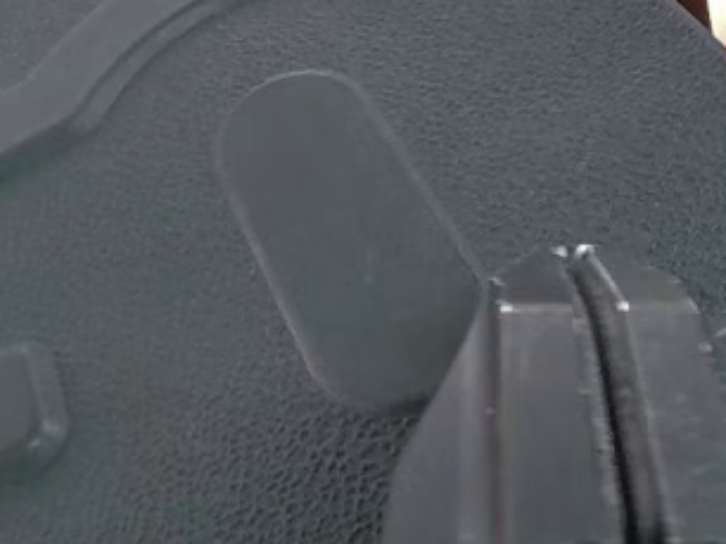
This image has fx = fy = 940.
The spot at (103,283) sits 5.4in from the camera.
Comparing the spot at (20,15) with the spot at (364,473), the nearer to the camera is the spot at (364,473).
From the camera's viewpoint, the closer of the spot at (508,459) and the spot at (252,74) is the spot at (508,459).
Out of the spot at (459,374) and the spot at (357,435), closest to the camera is the spot at (459,374).
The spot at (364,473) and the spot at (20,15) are 4.7in apart.
